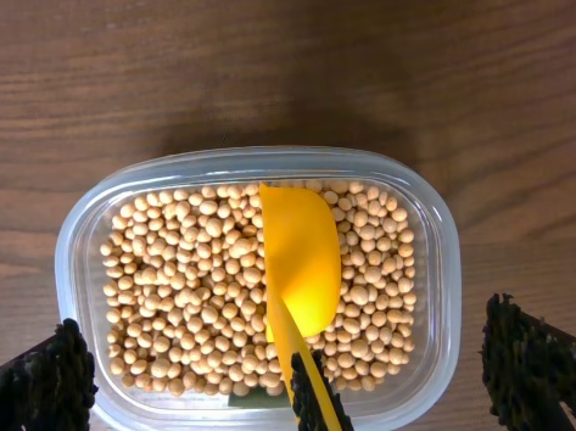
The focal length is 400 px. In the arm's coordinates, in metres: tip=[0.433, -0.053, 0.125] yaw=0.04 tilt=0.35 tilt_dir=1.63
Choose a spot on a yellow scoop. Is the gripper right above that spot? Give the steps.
Yellow scoop: pixel (300, 229)
Where the gripper would land: (275, 297)
Error right in the picture: about 0.009 m
Error up in the picture: about 0.024 m
Picture right, in the arm's axes = (cos(yaw), sin(yaw)) = (cos(0.04), sin(0.04)) = (0.999, 0.040)
Picture up, in the arm's axes = (-sin(yaw), cos(yaw)) = (-0.040, 0.999)
Move = error right * picture right + error up * picture up = 0.009 * (0.999, 0.040) + 0.024 * (-0.040, 0.999) = (0.008, 0.024) m
Goal = tip + move = (0.433, -0.053) + (0.008, 0.024) = (0.441, -0.029) m
Length of the move = sqrt(0.008^2 + 0.024^2) = 0.025 m
Lined up (within 0.02 m)? 0.025 >= 0.02, so no
